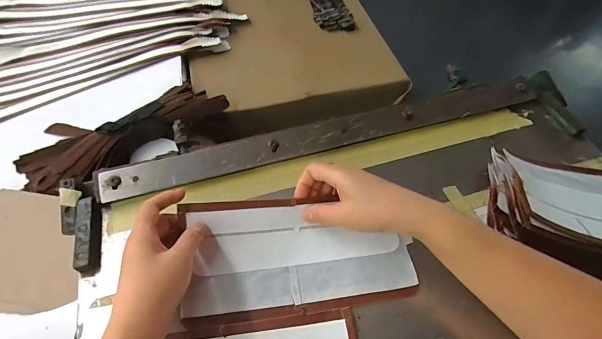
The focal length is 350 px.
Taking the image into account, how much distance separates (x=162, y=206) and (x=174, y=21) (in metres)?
0.64

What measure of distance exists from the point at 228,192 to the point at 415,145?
9.40 inches

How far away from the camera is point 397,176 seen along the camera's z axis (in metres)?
0.42

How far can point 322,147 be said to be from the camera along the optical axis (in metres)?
0.43

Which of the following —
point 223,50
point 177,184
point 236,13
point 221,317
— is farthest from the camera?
point 236,13

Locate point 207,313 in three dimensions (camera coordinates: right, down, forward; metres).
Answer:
(-0.087, 0.133, 0.323)

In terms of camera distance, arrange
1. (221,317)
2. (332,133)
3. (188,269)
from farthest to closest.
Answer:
(332,133) → (221,317) → (188,269)

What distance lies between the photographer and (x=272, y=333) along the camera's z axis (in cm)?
31.8

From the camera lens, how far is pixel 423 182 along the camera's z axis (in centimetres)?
41.8

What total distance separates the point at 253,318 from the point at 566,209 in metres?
0.33

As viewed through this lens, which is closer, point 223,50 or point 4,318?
point 4,318

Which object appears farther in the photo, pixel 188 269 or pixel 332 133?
pixel 332 133

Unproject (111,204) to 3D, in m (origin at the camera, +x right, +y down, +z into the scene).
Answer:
(-0.211, 0.039, 0.389)

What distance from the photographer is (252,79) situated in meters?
0.73

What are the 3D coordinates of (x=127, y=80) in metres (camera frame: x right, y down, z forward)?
(-0.347, -0.178, 0.697)

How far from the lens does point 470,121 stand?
0.47 meters

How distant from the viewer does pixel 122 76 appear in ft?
2.31

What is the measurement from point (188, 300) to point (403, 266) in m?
0.21

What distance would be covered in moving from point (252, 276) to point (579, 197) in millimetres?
342

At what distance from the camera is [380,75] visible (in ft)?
2.41

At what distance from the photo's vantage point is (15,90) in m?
0.69

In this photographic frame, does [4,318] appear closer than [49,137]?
Yes

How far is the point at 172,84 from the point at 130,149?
0.645 ft
